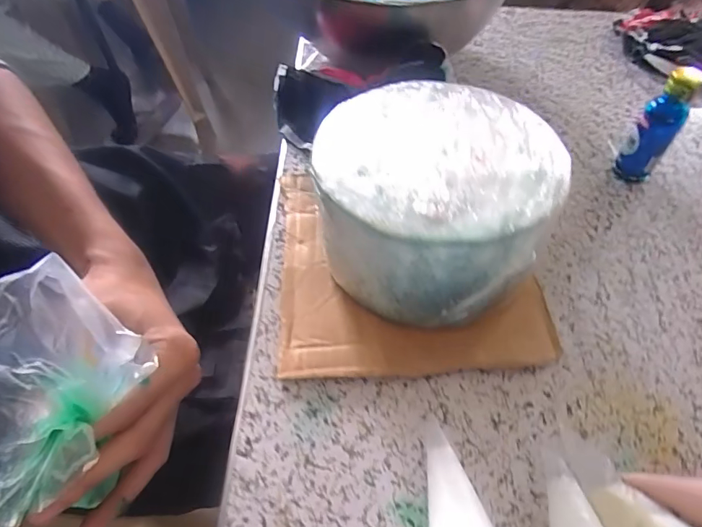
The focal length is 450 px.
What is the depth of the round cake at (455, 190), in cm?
29.3
